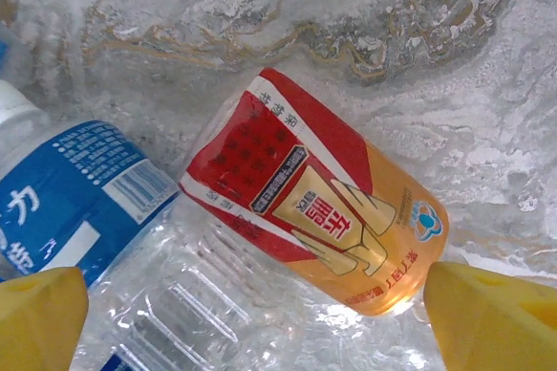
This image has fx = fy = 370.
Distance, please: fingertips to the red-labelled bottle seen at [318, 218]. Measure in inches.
1.6 inches.

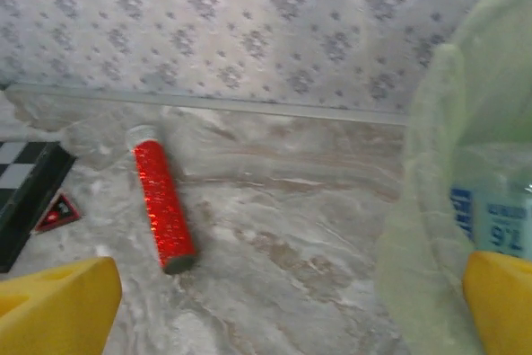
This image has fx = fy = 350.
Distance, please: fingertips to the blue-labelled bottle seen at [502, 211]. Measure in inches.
5.6 inches.

